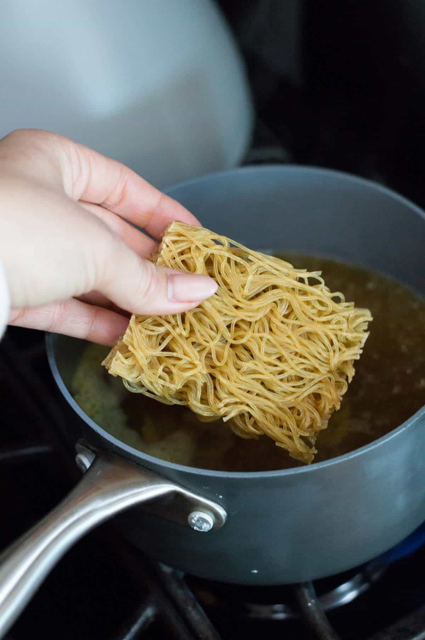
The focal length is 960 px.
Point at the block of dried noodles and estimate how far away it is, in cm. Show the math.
Pixel: (246, 343)
Edge pixels: (133, 316), (351, 377)
Size in pixels = sqrt((351 - 133)^2 + (377 - 316)^2) = 226 px
True size: about 9.3 cm
Depth = focal length * true size / size in pixels = 960 * 9.3 / 226 = 39.5 cm
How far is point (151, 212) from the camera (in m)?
0.43
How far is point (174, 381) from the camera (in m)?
0.38
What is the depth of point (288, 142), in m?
0.55
